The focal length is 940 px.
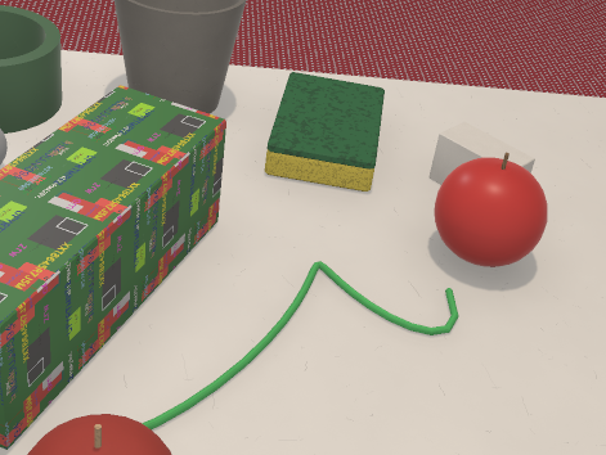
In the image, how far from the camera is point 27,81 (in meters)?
0.605

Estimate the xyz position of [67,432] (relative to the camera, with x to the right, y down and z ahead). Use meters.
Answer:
(-0.087, 0.076, 0.355)

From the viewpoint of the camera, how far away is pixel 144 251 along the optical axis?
47.9cm

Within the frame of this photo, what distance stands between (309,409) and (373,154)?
208 millimetres

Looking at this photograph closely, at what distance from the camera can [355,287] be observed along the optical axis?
53.1 centimetres

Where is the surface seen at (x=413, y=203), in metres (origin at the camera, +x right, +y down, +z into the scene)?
(0.072, -0.016, 0.609)

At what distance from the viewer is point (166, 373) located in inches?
18.13

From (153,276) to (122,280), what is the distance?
0.119 feet

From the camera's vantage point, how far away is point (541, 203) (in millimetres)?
533

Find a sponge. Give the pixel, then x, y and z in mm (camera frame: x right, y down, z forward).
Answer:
(326, 133), at (15, -63, 620)

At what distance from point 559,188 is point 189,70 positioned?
0.266m

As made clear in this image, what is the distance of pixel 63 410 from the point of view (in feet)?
1.425

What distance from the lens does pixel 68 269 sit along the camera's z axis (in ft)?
1.344

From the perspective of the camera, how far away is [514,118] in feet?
2.375
